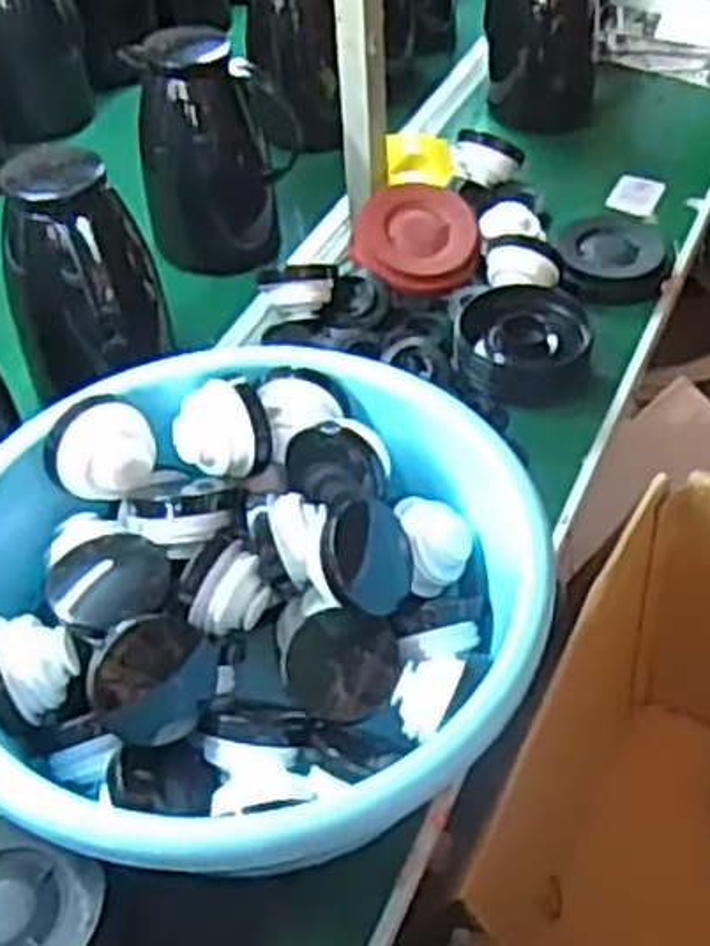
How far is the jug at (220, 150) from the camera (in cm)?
99.9
